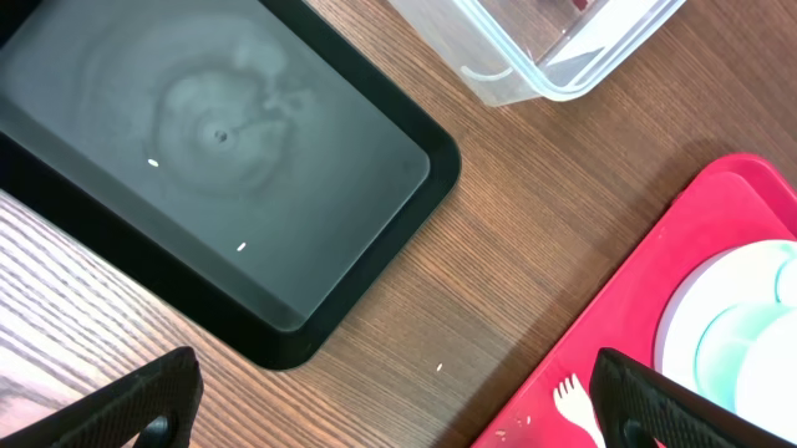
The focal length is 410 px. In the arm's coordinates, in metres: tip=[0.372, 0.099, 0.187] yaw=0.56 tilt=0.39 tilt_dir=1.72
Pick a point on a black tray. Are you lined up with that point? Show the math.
Black tray: pixel (278, 335)
Going straight down, the gripper lands at: (353, 245)
Offset right in the image: about -0.053 m
Offset up in the image: about -0.064 m
Image right, in the arm's axes = (cos(yaw), sin(yaw)) = (cos(0.56), sin(0.56)) = (0.847, 0.531)
Image up, in the arm's axes = (-sin(yaw), cos(yaw)) = (-0.531, 0.847)
Move = offset right * image right + offset up * image up = -0.053 * (0.847, 0.531) + (-0.064) * (-0.531, 0.847) = (-0.011, -0.082) m
New position = tip + move = (0.372, 0.099) + (-0.011, -0.082) = (0.361, 0.017) m
Length of the move = sqrt((-0.011)^2 + (-0.082)^2) = 0.083 m
Lined up (within 0.02 m)? 0.083 >= 0.02, so no
